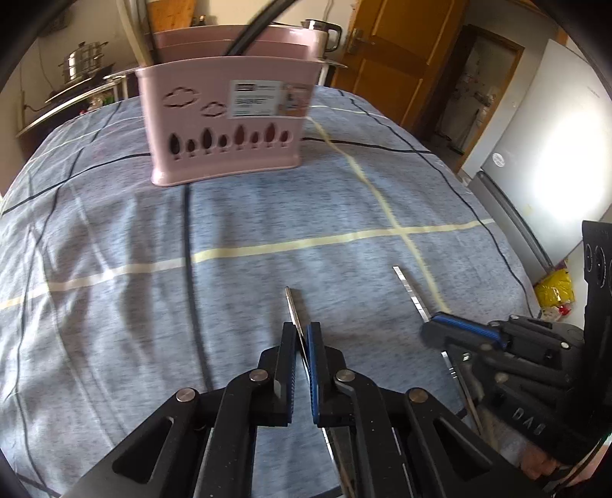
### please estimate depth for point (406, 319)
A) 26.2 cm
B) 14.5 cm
B)

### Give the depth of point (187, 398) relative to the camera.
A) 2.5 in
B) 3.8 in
A)

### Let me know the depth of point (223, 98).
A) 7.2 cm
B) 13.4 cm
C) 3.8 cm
B)

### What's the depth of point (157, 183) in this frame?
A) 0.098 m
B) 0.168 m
B)

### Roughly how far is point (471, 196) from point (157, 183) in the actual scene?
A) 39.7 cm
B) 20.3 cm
A)

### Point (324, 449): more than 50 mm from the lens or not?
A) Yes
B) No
A)

